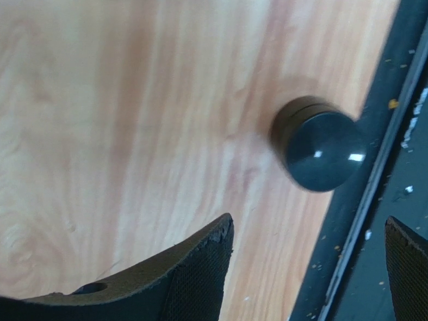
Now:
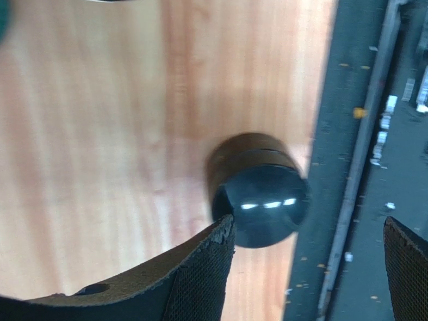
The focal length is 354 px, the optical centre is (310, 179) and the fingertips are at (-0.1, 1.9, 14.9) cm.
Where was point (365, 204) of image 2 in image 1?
[390, 183]
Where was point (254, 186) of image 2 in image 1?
[322, 131]
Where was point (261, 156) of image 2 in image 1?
[328, 108]
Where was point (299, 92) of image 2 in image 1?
[359, 70]
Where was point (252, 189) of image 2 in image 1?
[320, 133]
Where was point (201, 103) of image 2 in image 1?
[284, 62]
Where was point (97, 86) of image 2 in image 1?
[209, 29]
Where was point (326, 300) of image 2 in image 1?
[334, 287]
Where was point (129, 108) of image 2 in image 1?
[229, 53]
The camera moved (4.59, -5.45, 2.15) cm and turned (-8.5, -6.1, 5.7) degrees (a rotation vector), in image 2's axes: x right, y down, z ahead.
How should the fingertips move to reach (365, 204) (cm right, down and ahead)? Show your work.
Same point in image 1: (390, 183)
Lens distortion: small
Without the rotation = (390, 183) rotated by (8.5, 6.1, -5.7) degrees = (429, 119)
Disparity in y = 119 - 204 = -85 px
Pixels from centre = 119 - 179 = -60 px
Depth = (focal length * move down - pixels from centre * move ahead) / disparity = (354 * (-5.45) - (-60) * 2.15) / (-85) = (-1929.3 - (-129)) / (-85) = -1800.3 / (-85) = 21.2 cm
Right of the camera = (x - centre x) * depth / focal length = (365 - 310) * 21.2 / 354 = 3.3 cm
Down from the camera = (y - centre y) * depth / focal length = (204 - 179) * 21.2 / 354 = 1.5 cm
From the fingertips = (right, down, depth) - fingertips = (3.3, 1.5, 21.2) - (-0.1, 1.9, 14.9) = (3.4, -0.4, 6.3) cm
Between the fingers? no
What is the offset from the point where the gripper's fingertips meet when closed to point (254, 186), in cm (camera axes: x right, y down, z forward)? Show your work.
Same point in image 1: (322, 131)
Lens distortion: small
Without the rotation = (322, 131) rotated by (8.5, 6.1, -5.7) degrees = (353, 72)
Disparity in y = 72 - 186 = -114 px
Pixels from centre = 72 - 179 = -107 px
Depth = (focal length * move down - pixels from centre * move ahead) / disparity = (354 * (-5.45) - (-107) * 2.15) / (-114) = (-1929.3 - (-230.05)) / (-114) = -1699.25 / (-114) = 14.9 cm
Right of the camera = (x - centre x) * depth / focal length = (254 - 310) * 14.9 / 354 = -2.4 cm
Down from the camera = (y - centre y) * depth / focal length = (186 - 179) * 14.9 / 354 = 0.3 cm
From the fingertips = (right, down, depth) - fingertips = (-2.4, 0.3, 14.9) - (-0.1, 1.9, 14.9) = (-2.3, -1.6, 0.0) cm
Between the fingers? maybe
